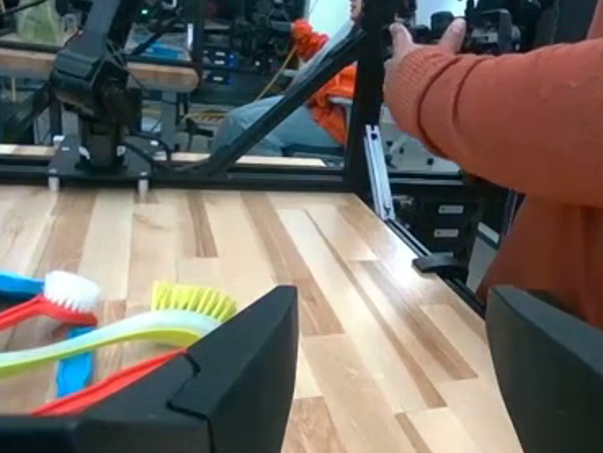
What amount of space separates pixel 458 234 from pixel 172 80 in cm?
134.3

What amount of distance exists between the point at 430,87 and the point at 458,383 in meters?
0.244

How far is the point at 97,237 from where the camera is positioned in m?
0.576

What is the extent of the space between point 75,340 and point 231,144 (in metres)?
0.444

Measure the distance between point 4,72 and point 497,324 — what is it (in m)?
2.030

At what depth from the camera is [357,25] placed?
715mm

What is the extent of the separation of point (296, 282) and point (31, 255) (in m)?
0.252

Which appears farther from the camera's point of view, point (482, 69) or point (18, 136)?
point (18, 136)

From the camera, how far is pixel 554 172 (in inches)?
14.05

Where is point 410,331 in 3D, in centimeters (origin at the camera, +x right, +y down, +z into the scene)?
(9.8, 9.3, 46.3)

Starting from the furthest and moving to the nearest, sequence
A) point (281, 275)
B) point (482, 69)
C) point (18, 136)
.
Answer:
point (18, 136)
point (281, 275)
point (482, 69)

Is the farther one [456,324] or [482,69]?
[456,324]

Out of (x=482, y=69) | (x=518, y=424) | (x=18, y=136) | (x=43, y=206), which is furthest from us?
(x=18, y=136)

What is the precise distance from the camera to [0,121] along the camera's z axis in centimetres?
192.0

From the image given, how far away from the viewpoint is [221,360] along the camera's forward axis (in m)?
0.073

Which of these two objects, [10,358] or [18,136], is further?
[18,136]

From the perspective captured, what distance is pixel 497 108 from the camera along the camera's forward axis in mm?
381

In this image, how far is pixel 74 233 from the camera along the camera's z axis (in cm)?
57.9

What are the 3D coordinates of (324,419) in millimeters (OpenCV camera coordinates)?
(16, 128, 351)

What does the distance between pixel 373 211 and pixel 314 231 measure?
0.124 metres

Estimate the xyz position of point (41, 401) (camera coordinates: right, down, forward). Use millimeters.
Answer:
(-162, 110, 348)

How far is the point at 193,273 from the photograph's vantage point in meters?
0.522

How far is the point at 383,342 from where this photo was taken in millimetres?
443
